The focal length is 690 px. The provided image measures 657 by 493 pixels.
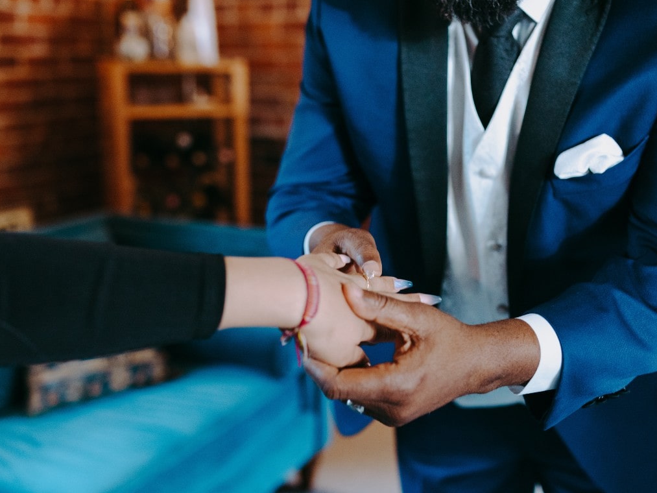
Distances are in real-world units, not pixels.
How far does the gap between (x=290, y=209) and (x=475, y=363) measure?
45 cm

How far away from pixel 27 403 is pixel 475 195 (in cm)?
160

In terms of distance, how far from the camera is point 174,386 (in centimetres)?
220

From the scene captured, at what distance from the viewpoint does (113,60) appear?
124 inches

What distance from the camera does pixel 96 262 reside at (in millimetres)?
645

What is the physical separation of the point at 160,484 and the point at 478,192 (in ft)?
4.22

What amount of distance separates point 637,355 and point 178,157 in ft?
9.55

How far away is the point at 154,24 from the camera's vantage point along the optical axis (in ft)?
10.4

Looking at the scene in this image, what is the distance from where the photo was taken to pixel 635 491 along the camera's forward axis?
39.8 inches

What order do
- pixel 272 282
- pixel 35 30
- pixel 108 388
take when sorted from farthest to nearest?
pixel 35 30 → pixel 108 388 → pixel 272 282

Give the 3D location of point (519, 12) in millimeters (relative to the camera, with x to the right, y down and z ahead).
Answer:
(261, -320, 936)

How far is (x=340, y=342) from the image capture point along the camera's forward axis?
795 millimetres

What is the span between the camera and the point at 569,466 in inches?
42.6

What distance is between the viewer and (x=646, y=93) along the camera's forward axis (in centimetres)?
84

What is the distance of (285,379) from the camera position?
232 centimetres

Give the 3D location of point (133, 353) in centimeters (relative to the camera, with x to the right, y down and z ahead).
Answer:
(-61, 34, 218)

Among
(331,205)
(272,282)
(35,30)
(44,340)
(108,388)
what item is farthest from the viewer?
(35,30)

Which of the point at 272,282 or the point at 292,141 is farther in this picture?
the point at 292,141

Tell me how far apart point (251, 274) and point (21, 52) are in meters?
2.82

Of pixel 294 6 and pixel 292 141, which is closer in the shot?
pixel 292 141

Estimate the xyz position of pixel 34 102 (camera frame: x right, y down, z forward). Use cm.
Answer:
(-135, -66, 319)

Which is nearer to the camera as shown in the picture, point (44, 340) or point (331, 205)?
point (44, 340)

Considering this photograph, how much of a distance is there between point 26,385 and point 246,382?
0.65m
